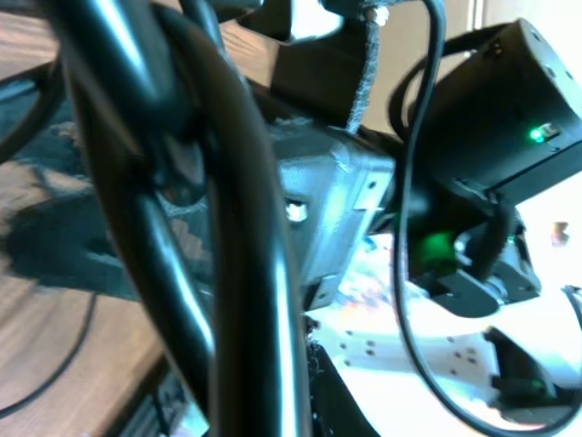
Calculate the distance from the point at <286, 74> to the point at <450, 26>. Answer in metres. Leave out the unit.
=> 0.792
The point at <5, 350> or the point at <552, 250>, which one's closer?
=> point at <5, 350>
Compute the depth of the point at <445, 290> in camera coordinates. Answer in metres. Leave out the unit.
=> 0.213
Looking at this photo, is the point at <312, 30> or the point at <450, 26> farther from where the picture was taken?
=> point at <450, 26>
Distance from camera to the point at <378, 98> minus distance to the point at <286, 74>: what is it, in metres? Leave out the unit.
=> 0.709
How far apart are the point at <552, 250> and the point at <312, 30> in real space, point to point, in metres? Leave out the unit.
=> 1.021
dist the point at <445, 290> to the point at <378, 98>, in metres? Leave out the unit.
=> 0.729
